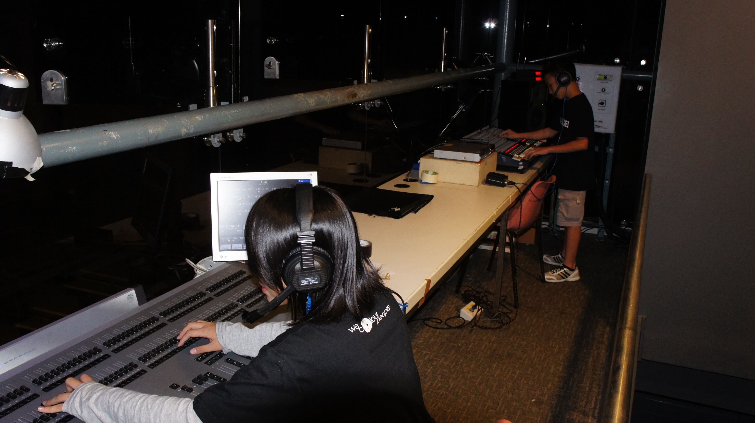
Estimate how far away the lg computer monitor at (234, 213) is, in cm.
185.1
